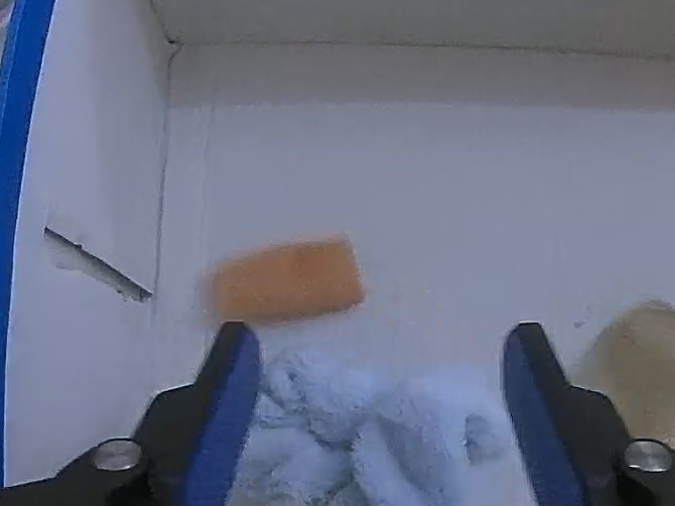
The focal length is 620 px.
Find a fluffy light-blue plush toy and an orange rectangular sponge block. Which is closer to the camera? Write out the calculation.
Fluffy light-blue plush toy: pixel (376, 457), depth ≈ 16.2 cm
Orange rectangular sponge block: pixel (287, 281), depth ≈ 21.4 cm
Depths: 16.2 < 21.4
Closer: fluffy light-blue plush toy
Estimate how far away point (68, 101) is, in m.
0.142
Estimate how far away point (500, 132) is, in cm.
25.1
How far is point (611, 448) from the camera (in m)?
0.080
